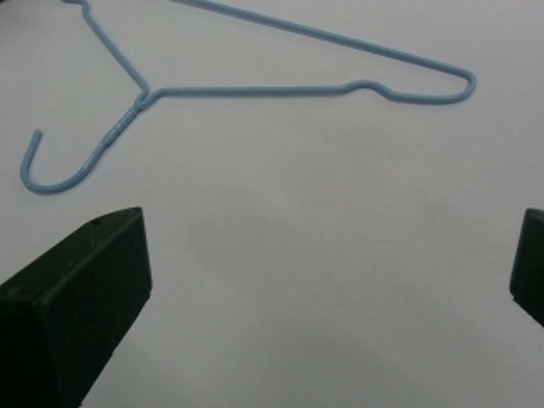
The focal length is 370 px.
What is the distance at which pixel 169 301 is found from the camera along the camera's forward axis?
19.0 cm

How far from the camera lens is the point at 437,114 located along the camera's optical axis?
22.5cm

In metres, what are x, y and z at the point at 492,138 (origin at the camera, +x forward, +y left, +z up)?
(0.211, -0.131, 0.039)

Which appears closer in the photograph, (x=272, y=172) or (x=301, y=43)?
(x=272, y=172)

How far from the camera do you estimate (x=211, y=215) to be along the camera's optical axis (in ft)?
0.70

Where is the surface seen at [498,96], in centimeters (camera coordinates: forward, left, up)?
(22.6, -14.5, 6.9)

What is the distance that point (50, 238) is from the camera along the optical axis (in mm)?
218

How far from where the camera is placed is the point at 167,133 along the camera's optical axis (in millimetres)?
248

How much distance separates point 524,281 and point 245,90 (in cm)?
21.2

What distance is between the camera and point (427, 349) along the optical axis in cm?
16.1

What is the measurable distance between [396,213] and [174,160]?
0.14 meters

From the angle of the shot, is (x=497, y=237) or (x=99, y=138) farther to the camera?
(x=99, y=138)

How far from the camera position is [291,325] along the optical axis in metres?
0.17

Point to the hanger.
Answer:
(274, 90)

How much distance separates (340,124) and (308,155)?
0.101 ft

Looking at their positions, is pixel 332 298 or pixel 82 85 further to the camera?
pixel 82 85

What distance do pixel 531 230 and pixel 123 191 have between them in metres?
0.21

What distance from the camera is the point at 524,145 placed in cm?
20.6
